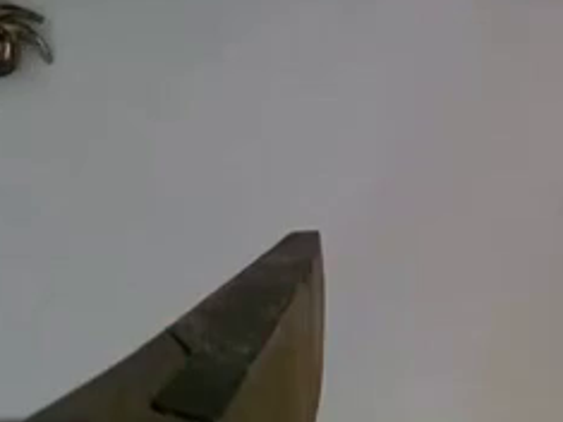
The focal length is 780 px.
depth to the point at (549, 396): 21.7 centimeters
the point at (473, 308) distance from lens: 21.3 centimeters
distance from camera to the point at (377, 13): 20.5 centimeters
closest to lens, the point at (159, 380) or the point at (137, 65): the point at (159, 380)
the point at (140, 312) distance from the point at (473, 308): 8.8 centimeters
